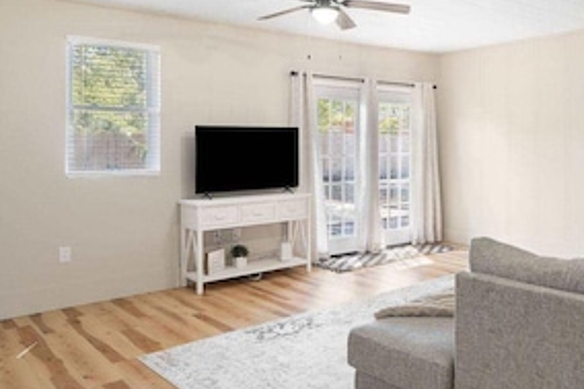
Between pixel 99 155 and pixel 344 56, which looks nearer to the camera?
pixel 99 155

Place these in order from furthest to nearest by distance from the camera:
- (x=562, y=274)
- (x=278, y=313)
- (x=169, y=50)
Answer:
(x=169, y=50) → (x=278, y=313) → (x=562, y=274)

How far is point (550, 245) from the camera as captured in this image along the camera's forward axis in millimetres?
5957

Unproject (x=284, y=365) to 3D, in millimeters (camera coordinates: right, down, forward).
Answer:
(-2, 1015, 3586)

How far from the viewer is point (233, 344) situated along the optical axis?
400 centimetres

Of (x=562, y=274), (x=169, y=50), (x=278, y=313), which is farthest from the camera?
(x=169, y=50)

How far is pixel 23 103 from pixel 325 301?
286 centimetres

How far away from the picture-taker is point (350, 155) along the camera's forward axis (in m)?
6.72

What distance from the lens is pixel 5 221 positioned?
496cm

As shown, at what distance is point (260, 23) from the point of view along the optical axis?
5.72m

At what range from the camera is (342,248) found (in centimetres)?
676

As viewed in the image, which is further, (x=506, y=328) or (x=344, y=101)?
(x=344, y=101)

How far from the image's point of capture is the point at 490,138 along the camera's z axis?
6.62m

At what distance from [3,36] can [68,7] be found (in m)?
0.54

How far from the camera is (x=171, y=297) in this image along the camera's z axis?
535 cm

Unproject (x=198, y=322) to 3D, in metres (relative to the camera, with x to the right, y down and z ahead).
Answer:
(-0.64, 0.94, 4.58)

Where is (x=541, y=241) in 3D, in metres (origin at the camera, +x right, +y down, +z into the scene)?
(2.85, 0.54, 6.05)

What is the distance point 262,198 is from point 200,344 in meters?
1.93

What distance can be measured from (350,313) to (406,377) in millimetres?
2176

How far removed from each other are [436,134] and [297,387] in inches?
190

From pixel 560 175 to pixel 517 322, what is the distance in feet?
14.8

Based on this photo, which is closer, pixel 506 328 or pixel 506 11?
pixel 506 328

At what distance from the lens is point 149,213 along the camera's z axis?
5532mm
